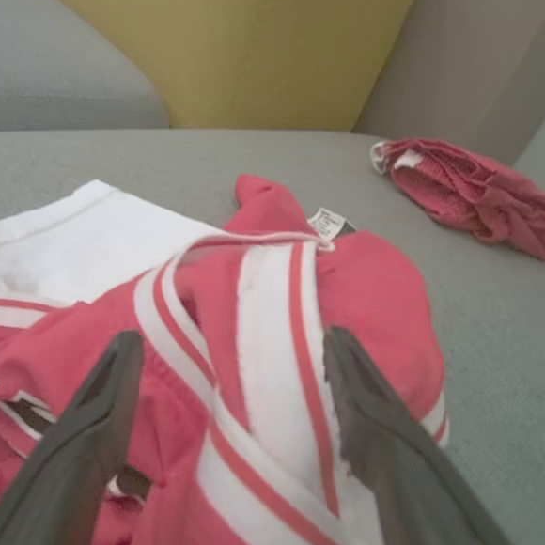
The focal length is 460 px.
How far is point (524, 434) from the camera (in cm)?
26.0
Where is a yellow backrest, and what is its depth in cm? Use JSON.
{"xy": [256, 25], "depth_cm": 56.1}
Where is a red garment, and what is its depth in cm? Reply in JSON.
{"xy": [477, 196], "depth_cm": 39.5}
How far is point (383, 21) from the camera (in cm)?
64.7
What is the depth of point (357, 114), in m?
0.768
